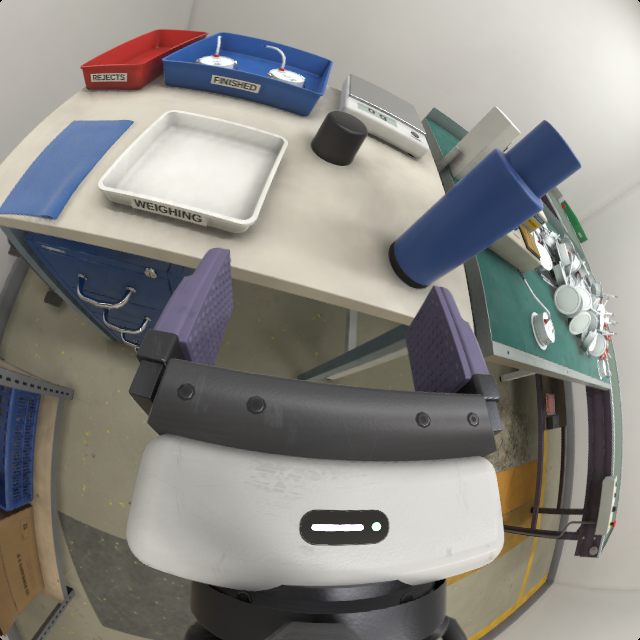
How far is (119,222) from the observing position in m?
0.219

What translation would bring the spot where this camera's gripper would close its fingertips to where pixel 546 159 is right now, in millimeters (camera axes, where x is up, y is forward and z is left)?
(124, 12, -187)

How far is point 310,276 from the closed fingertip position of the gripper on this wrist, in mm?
159

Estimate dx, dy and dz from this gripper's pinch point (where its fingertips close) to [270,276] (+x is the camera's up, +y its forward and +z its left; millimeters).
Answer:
(32, 137, 54)

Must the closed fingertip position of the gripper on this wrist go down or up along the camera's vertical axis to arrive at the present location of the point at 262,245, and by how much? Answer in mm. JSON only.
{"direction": "up", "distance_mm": 67}

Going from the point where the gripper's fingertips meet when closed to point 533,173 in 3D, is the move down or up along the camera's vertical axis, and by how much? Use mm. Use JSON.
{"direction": "up", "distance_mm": 115}

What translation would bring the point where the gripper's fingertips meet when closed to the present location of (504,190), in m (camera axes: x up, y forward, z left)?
(0.103, 0.051, -0.159)

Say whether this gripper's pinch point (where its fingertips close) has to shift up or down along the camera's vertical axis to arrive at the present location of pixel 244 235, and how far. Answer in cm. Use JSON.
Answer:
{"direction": "up", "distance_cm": 7.8}

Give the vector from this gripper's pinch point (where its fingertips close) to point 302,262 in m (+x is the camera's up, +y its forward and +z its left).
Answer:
(0.050, 0.156, 0.023)

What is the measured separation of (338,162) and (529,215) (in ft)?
0.934

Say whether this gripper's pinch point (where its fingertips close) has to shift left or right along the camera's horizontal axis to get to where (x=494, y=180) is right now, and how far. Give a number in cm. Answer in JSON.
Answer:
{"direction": "right", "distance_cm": 15.2}

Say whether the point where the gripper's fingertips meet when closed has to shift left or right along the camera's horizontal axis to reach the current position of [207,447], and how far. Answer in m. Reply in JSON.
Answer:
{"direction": "left", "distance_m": 0.029}

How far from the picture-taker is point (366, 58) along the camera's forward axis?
3.972ft

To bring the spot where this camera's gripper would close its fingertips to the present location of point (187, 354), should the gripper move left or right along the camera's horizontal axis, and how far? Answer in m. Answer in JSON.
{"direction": "left", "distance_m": 0.048}

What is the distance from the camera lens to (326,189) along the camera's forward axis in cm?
34.4

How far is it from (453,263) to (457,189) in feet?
0.278

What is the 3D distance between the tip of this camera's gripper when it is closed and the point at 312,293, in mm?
163

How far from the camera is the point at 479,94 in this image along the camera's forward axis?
4.130 ft

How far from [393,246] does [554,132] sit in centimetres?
23.7

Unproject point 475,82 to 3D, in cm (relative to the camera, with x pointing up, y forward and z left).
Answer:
(169.9, 118.0, -111.2)
